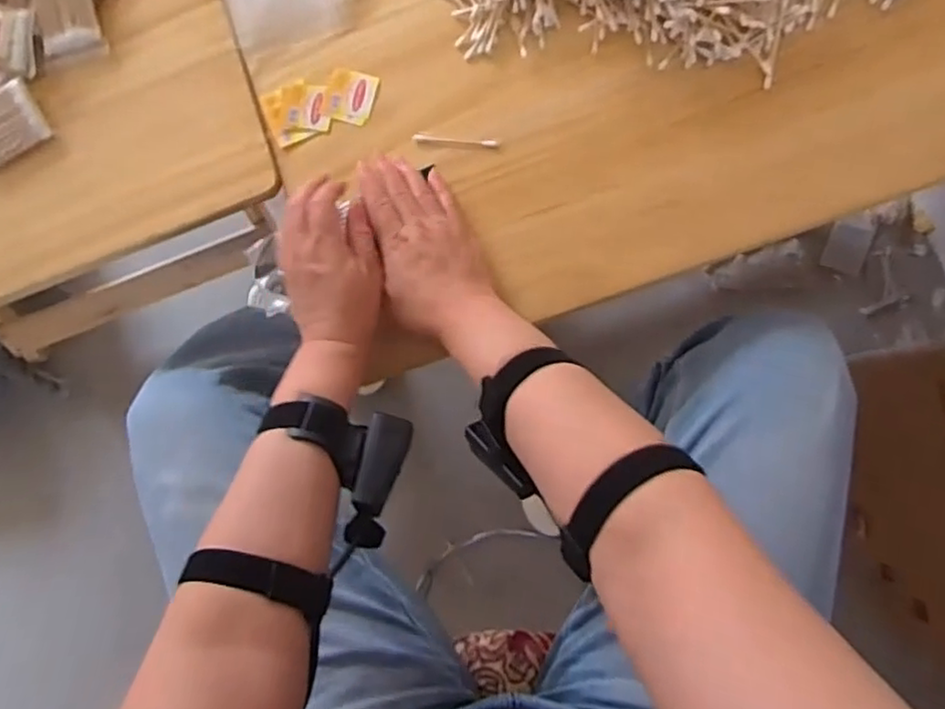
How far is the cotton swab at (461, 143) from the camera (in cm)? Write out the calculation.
Edge pixels: (411, 138), (499, 145)
Real size ≈ 7.7 cm
Apparent size = sqrt((499 - 411)^2 + (145 - 138)^2) = 88 px
Focal length ≈ 680 px
Distance = focal length * real size / apparent size = 680 * 7.7 / 88 = 59.5 cm
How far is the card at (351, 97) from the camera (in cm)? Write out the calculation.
Edge pixels: (357, 71), (344, 122)
Real size ≈ 4.7 cm
Apparent size = sqrt((357 - 344)^2 + (122 - 71)^2) = 53 px
Distance = focal length * real size / apparent size = 680 * 4.7 / 53 = 60.3 cm
